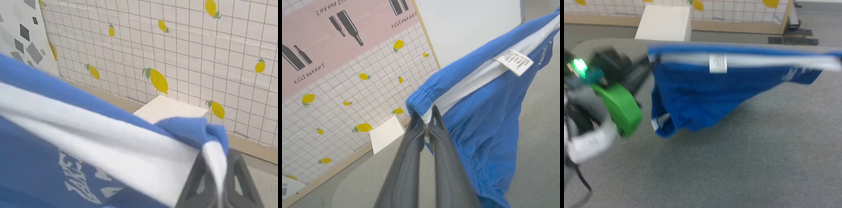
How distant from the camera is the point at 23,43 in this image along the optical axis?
1.612 meters

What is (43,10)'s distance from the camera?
1399mm

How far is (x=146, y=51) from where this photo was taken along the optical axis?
1138mm

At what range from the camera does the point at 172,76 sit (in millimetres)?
1107

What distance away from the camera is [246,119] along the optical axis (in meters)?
0.977

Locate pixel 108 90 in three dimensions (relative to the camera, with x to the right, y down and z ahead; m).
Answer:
(-0.123, -0.056, 1.367)

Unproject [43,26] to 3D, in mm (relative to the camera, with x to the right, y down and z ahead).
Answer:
(-401, -333, 1447)

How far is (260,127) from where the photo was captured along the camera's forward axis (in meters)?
0.956

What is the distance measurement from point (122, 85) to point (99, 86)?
0.141 meters

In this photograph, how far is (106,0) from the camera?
1.149m

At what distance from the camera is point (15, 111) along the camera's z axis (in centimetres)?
14.3

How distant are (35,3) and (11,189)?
1.316m

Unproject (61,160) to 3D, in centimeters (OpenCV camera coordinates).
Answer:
(-4.2, 3.2, 17.6)

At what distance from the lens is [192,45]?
3.269 feet

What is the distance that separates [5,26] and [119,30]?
0.736 meters

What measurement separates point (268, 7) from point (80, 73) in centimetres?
90.7

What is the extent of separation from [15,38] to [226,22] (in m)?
1.138

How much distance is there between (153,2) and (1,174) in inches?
35.39
